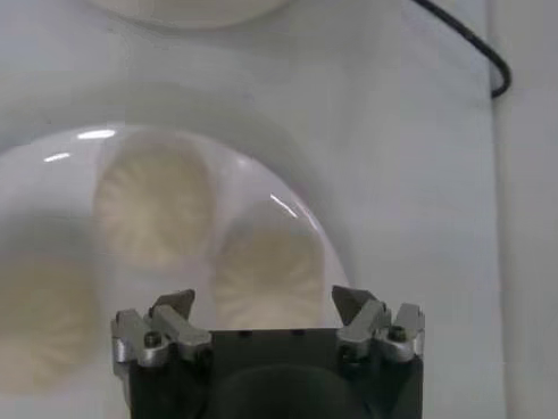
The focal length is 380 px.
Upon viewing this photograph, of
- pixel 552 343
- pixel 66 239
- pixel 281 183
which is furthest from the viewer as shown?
pixel 552 343

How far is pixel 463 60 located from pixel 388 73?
9.3 centimetres

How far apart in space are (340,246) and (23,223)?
0.785ft

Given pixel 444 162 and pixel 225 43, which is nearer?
pixel 225 43

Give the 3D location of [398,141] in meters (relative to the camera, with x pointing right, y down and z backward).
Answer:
(0.111, -0.063, -0.358)

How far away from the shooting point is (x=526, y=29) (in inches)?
14.90

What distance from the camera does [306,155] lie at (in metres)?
0.33

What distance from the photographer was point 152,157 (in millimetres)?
271

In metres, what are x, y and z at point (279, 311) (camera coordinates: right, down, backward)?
(0.000, 0.076, -0.280)

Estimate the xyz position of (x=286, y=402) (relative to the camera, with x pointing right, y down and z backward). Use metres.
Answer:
(0.002, 0.064, -0.123)

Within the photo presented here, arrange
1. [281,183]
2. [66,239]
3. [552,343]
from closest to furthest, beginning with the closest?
[66,239]
[281,183]
[552,343]

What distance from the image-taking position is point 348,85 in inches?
13.86

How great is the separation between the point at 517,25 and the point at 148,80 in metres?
0.36

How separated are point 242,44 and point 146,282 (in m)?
0.21

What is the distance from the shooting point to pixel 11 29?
0.27m

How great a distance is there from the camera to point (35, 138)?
263 millimetres

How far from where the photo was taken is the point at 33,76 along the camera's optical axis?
26.9cm

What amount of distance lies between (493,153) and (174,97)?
316 mm

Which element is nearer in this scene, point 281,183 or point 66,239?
point 66,239

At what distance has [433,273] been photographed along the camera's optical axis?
1.130ft

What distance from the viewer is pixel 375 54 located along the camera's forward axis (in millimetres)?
368

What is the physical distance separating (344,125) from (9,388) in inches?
12.71

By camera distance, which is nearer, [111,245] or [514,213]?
[111,245]
